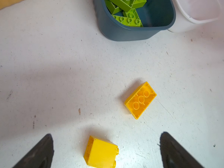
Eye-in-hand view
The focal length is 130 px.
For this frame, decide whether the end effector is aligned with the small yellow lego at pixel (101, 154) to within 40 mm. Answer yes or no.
No.
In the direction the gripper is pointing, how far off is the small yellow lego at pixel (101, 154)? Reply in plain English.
The small yellow lego at pixel (101, 154) lies ahead of the gripper tips, along the gripper axis, by 0.047 m.
